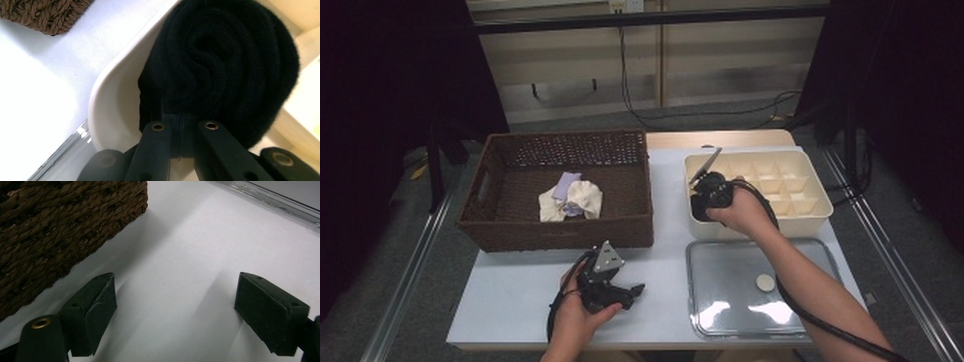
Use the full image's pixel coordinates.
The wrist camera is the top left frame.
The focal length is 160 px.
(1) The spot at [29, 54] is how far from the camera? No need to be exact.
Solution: about 150 millimetres
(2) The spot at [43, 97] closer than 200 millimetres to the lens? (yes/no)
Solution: yes
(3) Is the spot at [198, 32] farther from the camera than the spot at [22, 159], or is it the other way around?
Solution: the spot at [22, 159]
